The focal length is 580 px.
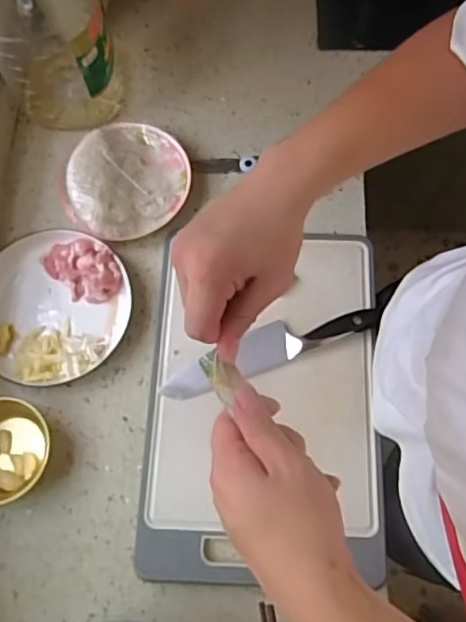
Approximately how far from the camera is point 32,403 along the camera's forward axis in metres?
0.744

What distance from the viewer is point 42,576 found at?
714 mm

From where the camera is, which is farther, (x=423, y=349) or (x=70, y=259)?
(x=70, y=259)

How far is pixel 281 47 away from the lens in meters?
0.889

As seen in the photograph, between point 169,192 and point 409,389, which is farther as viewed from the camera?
point 169,192

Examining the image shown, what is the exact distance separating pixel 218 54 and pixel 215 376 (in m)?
0.664

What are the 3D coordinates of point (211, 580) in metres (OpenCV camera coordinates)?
(-0.023, 0.294, 0.688)

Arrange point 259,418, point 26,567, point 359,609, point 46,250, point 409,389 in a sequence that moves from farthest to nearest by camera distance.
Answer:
point 46,250
point 26,567
point 409,389
point 259,418
point 359,609

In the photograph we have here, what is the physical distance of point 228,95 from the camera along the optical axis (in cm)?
86.5

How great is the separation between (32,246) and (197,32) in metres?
0.432

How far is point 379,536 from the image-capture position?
0.700 m

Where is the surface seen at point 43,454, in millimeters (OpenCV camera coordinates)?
(-229, 170, 741)

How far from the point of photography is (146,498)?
2.378ft

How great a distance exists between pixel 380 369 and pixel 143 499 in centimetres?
31.9

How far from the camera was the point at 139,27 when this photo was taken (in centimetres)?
89.2

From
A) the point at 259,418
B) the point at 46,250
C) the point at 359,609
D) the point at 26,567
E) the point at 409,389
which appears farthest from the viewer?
the point at 46,250

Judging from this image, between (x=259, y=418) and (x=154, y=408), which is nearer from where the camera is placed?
(x=259, y=418)

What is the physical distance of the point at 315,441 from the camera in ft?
2.408

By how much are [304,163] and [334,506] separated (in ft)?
0.692

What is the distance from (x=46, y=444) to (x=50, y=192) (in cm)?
34.1

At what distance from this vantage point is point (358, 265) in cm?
78.3

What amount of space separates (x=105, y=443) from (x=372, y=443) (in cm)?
32.7

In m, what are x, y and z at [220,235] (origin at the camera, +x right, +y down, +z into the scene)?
(-0.008, -0.048, 0.362)
